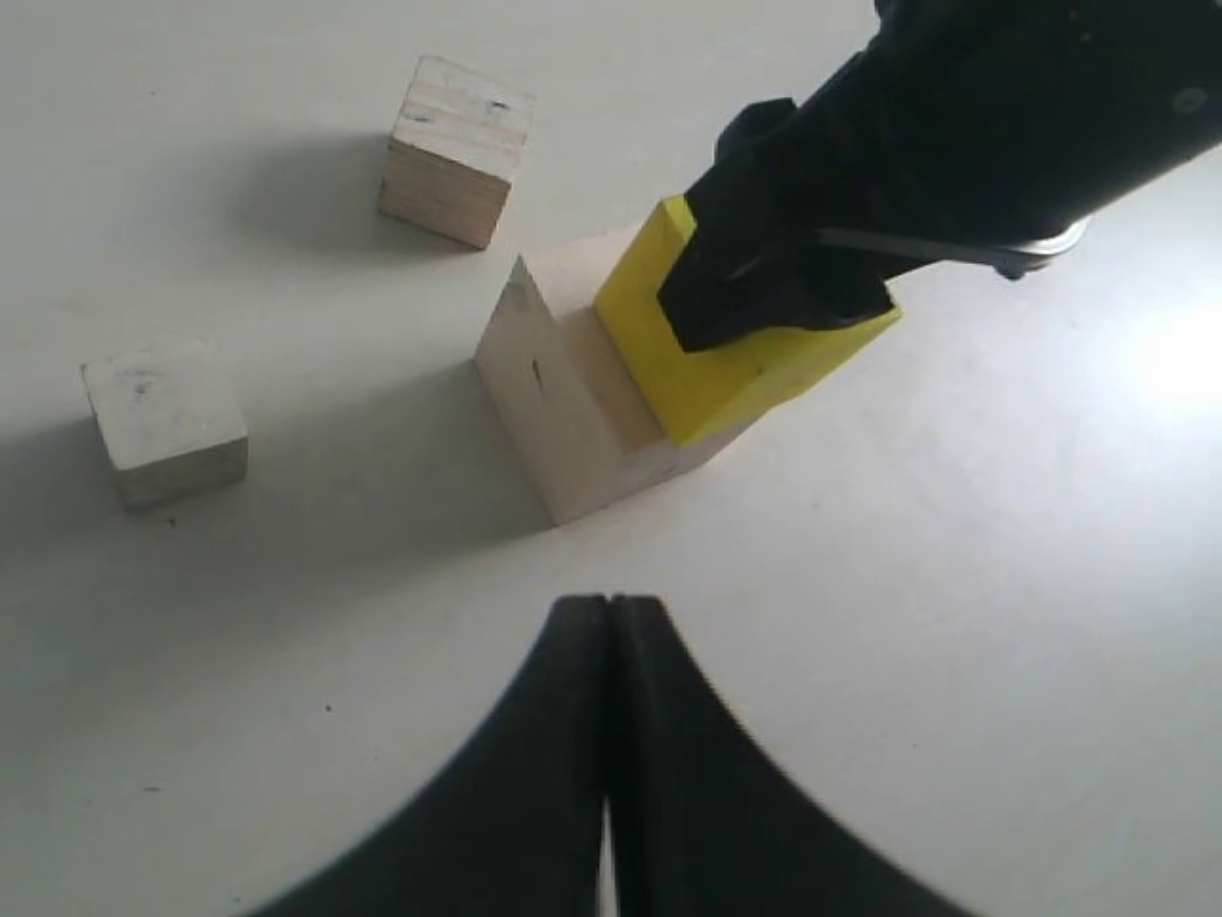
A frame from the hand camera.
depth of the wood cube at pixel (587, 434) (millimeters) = 318
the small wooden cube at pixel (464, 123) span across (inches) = 2
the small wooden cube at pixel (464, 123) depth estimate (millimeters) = 376
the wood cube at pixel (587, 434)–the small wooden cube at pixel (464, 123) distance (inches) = 6
